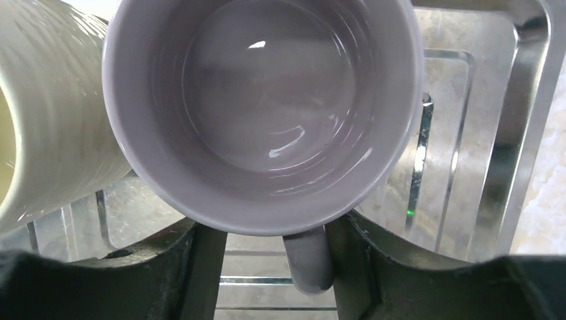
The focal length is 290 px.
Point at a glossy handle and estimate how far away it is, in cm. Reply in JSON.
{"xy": [307, 249], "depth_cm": 10.3}
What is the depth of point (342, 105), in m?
0.129
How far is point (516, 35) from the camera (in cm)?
16.2
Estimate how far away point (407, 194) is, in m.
0.183
